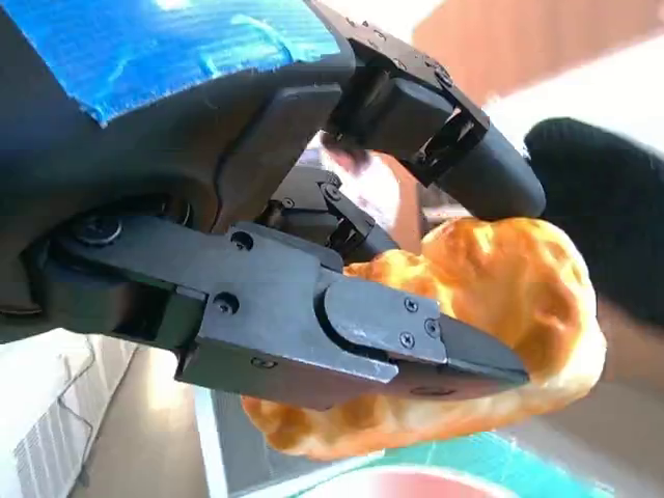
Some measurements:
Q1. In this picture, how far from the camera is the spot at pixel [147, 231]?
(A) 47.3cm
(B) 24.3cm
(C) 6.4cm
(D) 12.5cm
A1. (C) 6.4cm

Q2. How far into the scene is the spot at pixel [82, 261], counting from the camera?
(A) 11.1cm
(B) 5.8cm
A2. (B) 5.8cm

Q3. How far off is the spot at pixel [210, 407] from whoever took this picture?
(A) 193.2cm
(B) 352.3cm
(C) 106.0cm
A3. (C) 106.0cm

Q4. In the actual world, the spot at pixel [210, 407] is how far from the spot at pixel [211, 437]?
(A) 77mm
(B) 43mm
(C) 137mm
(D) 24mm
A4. (A) 77mm

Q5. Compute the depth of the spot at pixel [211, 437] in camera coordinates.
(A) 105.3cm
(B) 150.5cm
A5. (A) 105.3cm

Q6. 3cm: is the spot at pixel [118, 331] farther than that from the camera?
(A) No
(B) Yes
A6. (B) Yes

